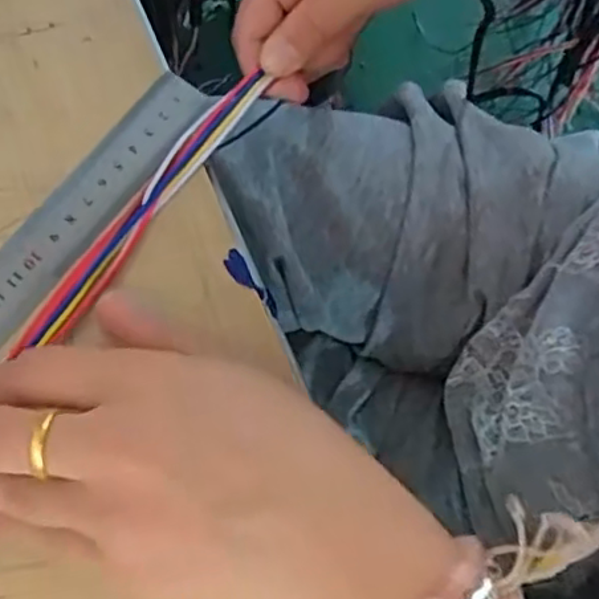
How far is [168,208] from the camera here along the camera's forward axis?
281 millimetres

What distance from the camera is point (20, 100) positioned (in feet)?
0.930

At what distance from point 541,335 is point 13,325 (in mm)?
259

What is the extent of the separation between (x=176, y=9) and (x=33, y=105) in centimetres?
56.1

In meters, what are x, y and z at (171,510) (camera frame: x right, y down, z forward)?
(-0.036, 0.056, 0.203)

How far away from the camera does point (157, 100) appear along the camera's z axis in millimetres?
293

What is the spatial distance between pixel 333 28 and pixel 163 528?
8.10 inches

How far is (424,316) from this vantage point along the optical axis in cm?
44.9

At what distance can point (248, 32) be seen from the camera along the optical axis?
0.307 m

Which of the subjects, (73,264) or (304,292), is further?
(304,292)

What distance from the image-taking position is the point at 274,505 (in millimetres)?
208

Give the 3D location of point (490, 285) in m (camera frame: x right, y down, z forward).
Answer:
(0.101, -0.011, 0.440)

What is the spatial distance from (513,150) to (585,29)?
640 millimetres

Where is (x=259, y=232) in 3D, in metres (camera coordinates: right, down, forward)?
(-0.023, -0.037, 0.401)

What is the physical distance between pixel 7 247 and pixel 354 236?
0.222 m

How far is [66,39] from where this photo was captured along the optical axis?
0.293 meters

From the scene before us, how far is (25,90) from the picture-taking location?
0.934 ft

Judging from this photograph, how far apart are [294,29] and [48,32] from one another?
105mm

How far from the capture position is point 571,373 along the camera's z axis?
0.380m
